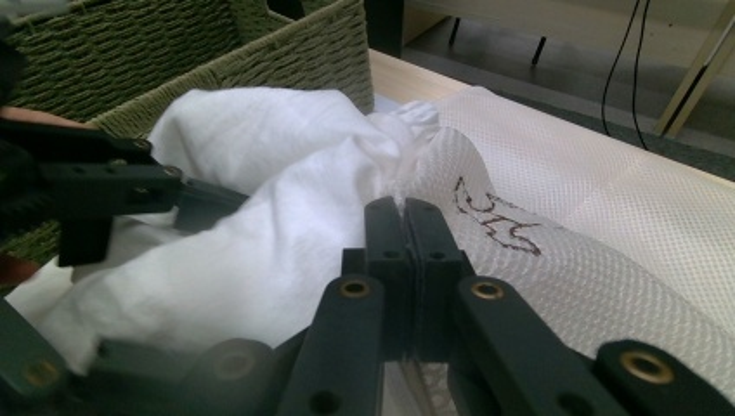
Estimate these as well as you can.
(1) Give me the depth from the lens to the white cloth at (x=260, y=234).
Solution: Approx. 4.8 in.
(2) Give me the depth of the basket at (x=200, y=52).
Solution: Approx. 19.3 in.
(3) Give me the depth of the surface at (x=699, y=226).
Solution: Approx. 10.3 in.
